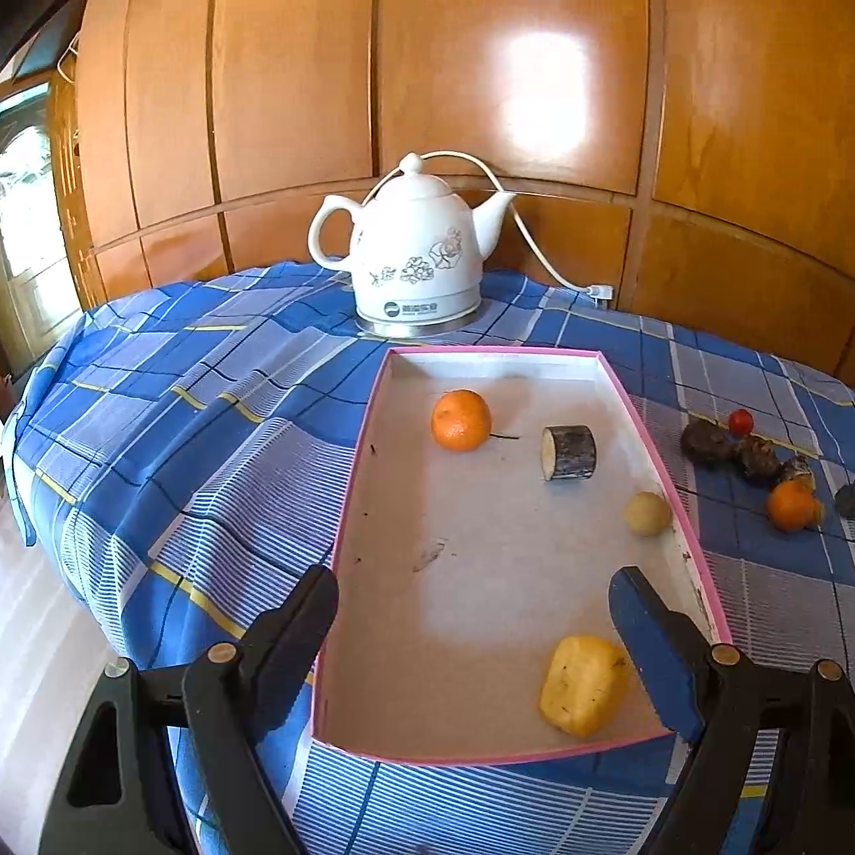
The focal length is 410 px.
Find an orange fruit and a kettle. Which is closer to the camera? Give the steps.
Orange fruit: at (461, 419), depth ≈ 25.9 cm
Kettle: at (414, 254), depth ≈ 36.0 cm
Comparison: 25.9 < 36.0
Answer: orange fruit
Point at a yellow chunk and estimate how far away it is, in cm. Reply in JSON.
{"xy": [583, 684], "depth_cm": 14.3}
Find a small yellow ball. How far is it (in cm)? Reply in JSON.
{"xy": [648, 513], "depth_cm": 21.8}
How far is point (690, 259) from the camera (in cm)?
44.3
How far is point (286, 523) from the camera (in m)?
0.231
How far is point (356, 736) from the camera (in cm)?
14.2
